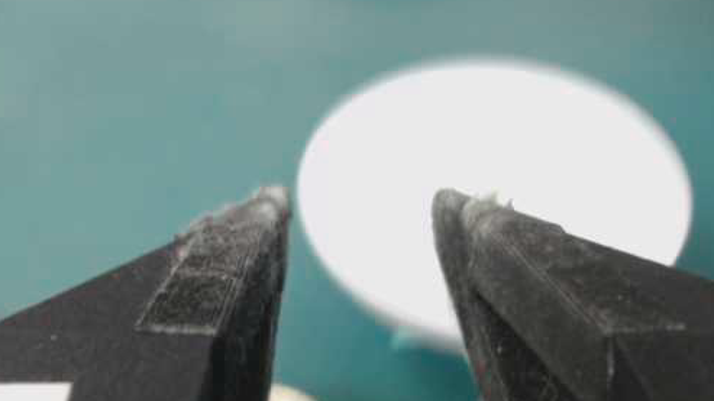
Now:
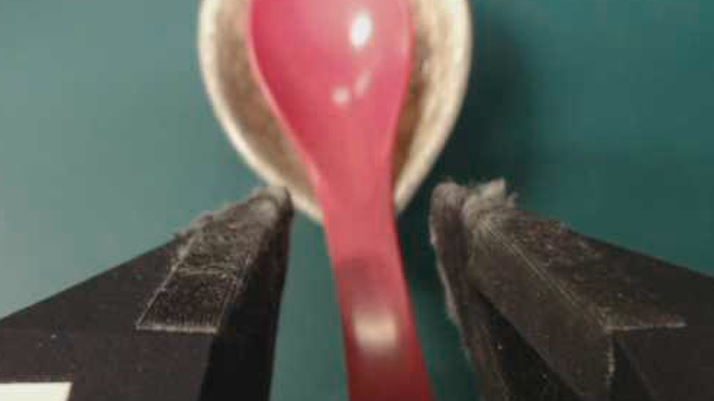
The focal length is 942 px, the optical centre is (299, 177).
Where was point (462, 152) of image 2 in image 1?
out of view
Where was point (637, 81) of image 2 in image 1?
out of view
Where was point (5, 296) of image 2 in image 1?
out of view
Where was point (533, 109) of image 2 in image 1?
out of view
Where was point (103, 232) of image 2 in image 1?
out of view
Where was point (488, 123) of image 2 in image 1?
out of view
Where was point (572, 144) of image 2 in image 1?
out of view
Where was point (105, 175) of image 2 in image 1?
out of view
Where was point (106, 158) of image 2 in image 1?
out of view
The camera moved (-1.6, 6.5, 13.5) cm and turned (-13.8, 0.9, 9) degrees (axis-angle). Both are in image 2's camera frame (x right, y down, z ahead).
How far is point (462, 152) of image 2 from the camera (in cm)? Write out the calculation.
Same point in image 1: out of view, so can't triangulate
Estimated depth ≈ 23.1 cm
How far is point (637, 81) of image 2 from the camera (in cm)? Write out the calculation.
Same point in image 1: out of view, so can't triangulate
Estimated depth ≈ 23.4 cm
